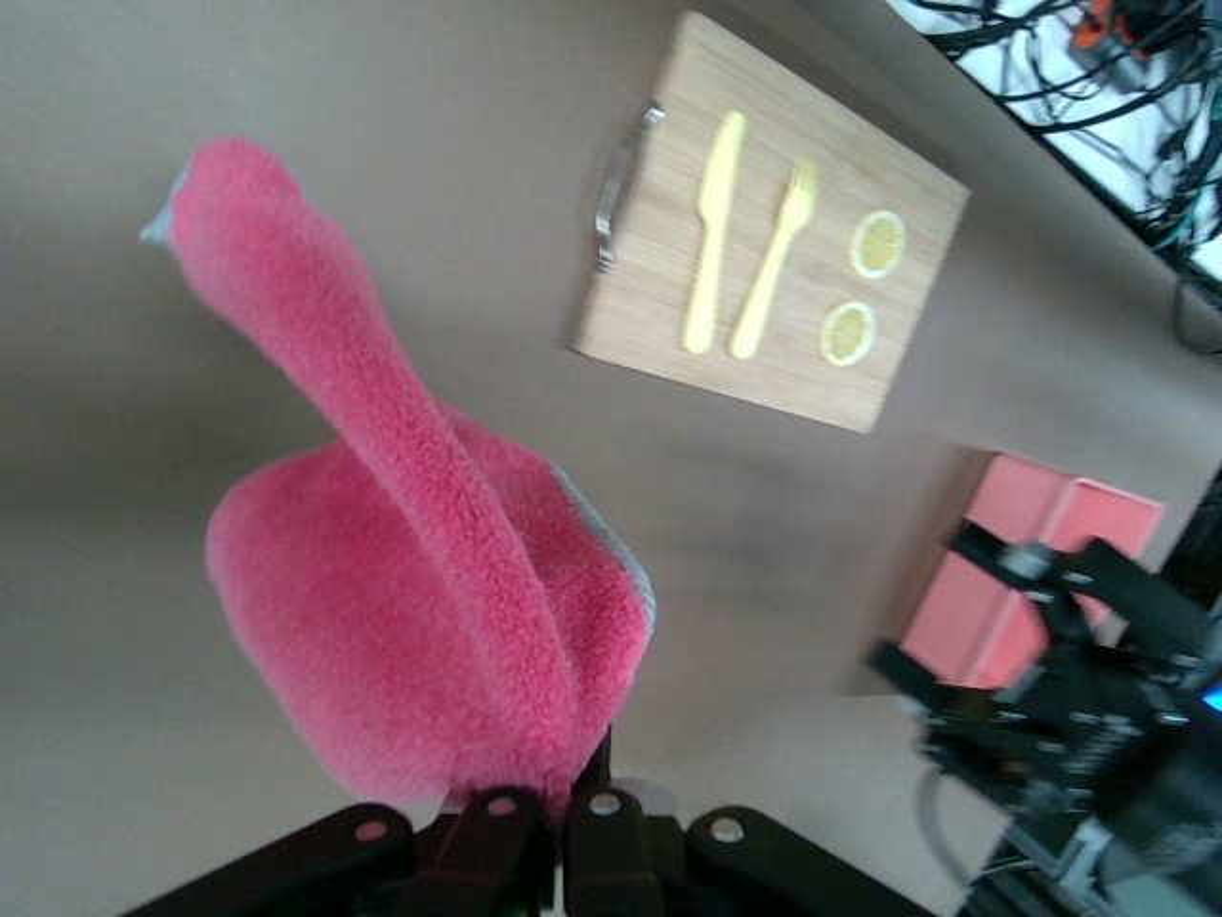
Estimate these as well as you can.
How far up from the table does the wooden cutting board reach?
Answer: 1 inch
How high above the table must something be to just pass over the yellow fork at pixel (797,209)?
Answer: 1 inch
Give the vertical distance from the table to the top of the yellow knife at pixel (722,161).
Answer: 1 inch
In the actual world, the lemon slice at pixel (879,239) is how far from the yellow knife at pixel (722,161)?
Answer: 7 inches
